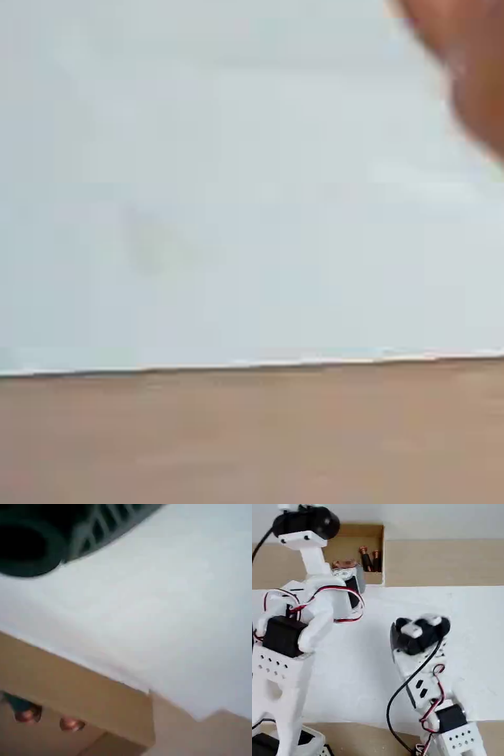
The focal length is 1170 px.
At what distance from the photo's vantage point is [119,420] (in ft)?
0.958

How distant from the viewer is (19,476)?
29.7 centimetres

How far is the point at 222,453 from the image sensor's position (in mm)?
290

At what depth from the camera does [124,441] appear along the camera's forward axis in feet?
0.960
